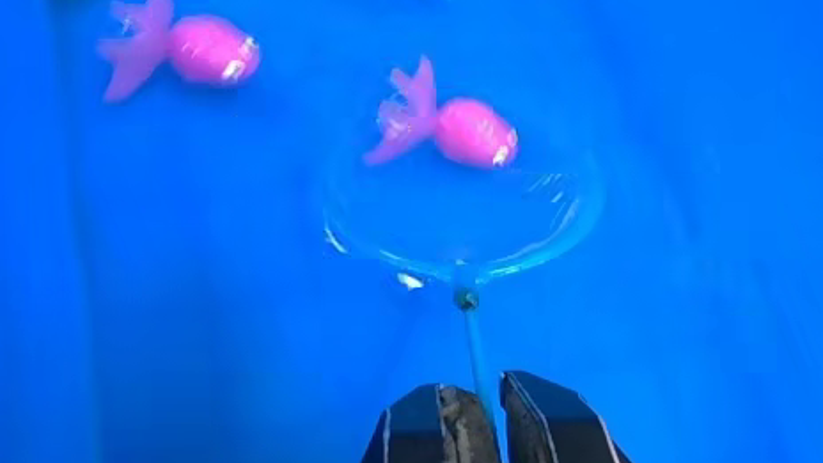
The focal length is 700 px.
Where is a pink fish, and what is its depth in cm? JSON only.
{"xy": [206, 50], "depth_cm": 16.9}
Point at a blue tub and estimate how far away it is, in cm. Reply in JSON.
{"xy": [119, 307], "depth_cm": 15.4}
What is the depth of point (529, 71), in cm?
19.6
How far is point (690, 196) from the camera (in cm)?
18.5
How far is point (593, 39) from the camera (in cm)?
20.5
